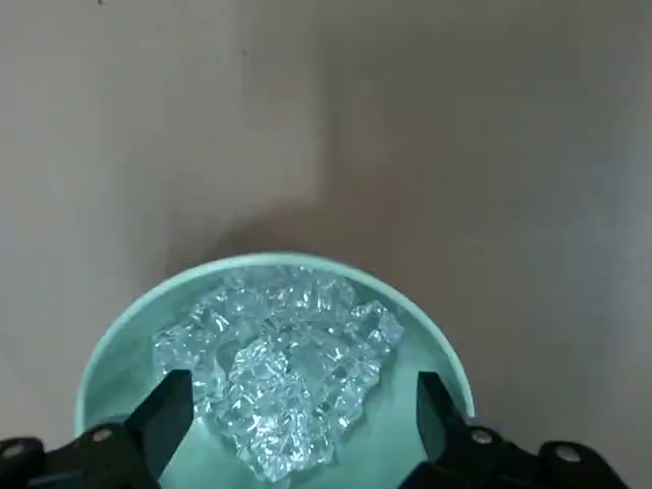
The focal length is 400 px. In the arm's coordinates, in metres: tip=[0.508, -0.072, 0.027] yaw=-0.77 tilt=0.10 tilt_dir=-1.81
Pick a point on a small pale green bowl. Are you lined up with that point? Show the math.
Small pale green bowl: pixel (113, 336)
Going straight down, the gripper lands at: (307, 362)
Offset right in the image ~ -0.059 m
Offset up in the image ~ 0.031 m
Image right, in the arm's axes = (cos(yaw), sin(yaw)) = (cos(-0.77), sin(-0.77)) = (0.718, -0.696)
Image up, in the arm's axes = (-sin(yaw), cos(yaw)) = (0.696, 0.718)
Move = offset right * image right + offset up * image up = -0.059 * (0.718, -0.696) + 0.031 * (0.696, 0.718) = (-0.021, 0.063) m
Goal = tip + move = (0.508, -0.072) + (-0.021, 0.063) = (0.487, -0.009) m
Length of the move = sqrt((-0.021)**2 + 0.063**2) = 0.066 m
Lined up (within 0.02 m)? 0.066 >= 0.02, so no
